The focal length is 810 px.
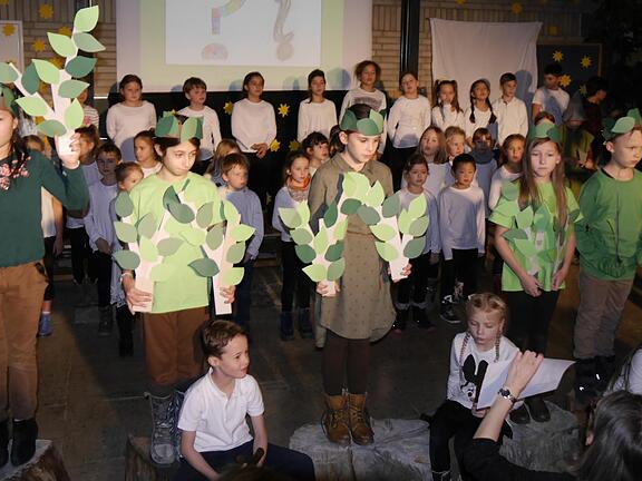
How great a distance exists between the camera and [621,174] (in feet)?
13.4

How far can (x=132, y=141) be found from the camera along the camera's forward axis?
692 cm

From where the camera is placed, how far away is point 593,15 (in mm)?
9932

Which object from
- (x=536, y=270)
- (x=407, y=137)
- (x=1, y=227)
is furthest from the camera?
(x=407, y=137)

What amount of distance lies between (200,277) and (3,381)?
0.89 m

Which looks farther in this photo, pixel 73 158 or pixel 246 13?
pixel 246 13

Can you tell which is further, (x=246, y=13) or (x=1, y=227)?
(x=246, y=13)

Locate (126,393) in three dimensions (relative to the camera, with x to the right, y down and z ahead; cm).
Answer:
(-105, 83, 438)

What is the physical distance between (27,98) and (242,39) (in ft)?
17.8

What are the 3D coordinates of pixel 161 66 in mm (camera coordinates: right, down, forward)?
(-1608, -1754, 8167)

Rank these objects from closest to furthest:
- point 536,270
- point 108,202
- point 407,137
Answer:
point 536,270
point 108,202
point 407,137

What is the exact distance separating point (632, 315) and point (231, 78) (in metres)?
4.67

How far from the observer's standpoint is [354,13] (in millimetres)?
8871

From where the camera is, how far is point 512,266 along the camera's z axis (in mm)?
3861

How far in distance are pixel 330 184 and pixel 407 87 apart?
4.08 meters

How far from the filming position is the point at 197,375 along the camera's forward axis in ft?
11.9

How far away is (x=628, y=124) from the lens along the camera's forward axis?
13.0 feet

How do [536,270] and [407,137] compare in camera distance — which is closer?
[536,270]

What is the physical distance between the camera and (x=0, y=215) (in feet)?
10.0

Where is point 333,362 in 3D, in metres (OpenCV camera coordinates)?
(0.06, 0.54, 3.61)

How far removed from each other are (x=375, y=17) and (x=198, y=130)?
19.8 feet

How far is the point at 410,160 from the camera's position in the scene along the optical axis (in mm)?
5100

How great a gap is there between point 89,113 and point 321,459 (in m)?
4.48
